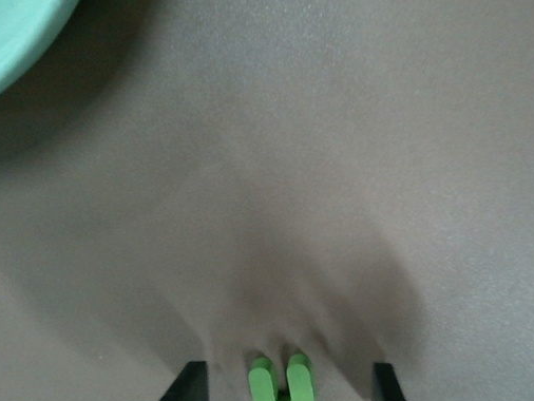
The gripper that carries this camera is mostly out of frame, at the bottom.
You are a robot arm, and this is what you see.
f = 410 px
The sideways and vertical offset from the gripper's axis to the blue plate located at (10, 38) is 72 millimetres to the left and 121 millimetres up.
